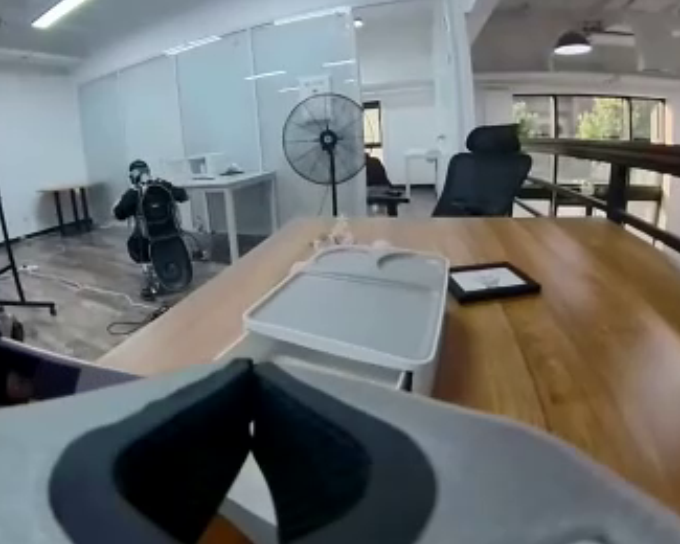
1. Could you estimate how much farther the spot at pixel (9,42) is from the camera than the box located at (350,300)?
~60.6 inches
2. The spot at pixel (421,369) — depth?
~11.0 inches
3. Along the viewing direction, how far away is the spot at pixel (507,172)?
~59.3 inches
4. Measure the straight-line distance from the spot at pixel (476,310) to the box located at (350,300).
~9.2 inches
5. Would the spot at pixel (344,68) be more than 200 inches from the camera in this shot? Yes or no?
no
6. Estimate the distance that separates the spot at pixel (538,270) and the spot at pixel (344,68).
~106.6 inches
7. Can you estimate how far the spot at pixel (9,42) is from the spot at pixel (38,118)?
~48.1 inches
